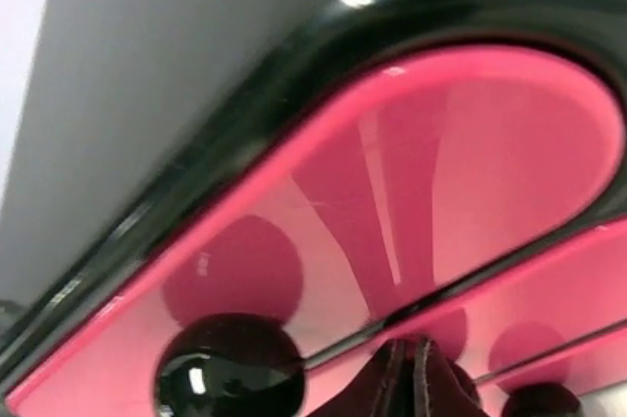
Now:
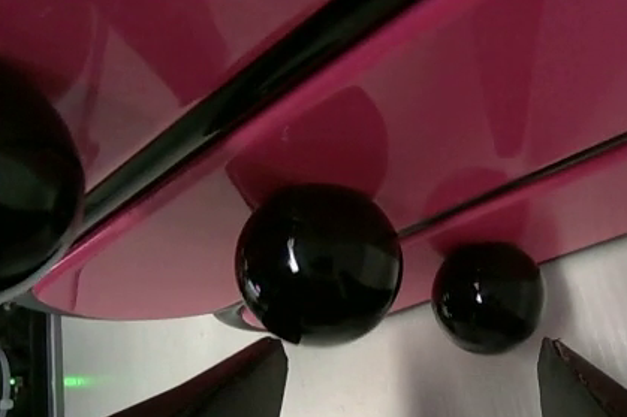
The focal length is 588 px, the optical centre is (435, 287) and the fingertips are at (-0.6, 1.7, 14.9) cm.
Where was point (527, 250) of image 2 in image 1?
[570, 387]
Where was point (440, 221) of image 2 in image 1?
[505, 372]
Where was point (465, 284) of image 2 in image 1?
out of view
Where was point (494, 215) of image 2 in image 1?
[546, 367]
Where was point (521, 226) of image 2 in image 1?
[566, 372]
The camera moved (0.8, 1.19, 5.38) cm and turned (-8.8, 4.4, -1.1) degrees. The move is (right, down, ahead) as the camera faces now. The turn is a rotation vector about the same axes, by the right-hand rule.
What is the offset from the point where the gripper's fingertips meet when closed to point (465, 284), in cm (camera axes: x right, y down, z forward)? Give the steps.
Match in image 1: out of view, so can't triangulate
Depth by eye ≈ 14.6 cm
Right of the camera = (x - centre x) · depth / focal length = (465 - 435) · 14.6 / 588 = 0.7 cm
Down from the camera = (y - centre y) · depth / focal length = (284 - 287) · 14.6 / 588 = -0.1 cm
Offset = (right, down, depth) - fingertips = (0.7, -0.1, 14.6) - (-0.6, 1.7, 14.9) = (1.3, -1.8, -0.3) cm
If I closed now, would that point be between the fingertips? maybe
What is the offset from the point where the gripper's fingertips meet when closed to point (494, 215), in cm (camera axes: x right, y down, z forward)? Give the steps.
Match in image 1: (546, 367)
Lens distortion: small
Without the rotation = (546, 367) rotated by (8.8, -4.4, 1.1) degrees = (498, 277)
Parallax in y = 277 - 215 = 62 px
Pixels from centre = 277 - 287 = -10 px
Depth = (focal length · move down - pixels from centre · move ahead) / parallax = (588 · 1.19 - (-10) · 5.38) / 62 = (699.72 - (-53.8)) / 62 = 753.52 / 62 = 12.2 cm
Right of the camera = (x - centre x) · depth / focal length = (494 - 435) · 12.2 / 588 = 1.2 cm
Down from the camera = (y - centre y) · depth / focal length = (215 - 287) · 12.2 / 588 = -1.5 cm
Offset = (right, down, depth) - fingertips = (1.2, -1.5, 12.2) - (-0.6, 1.7, 14.9) = (1.8, -3.2, -2.7) cm
If I closed now, would that point be between the fingertips? no
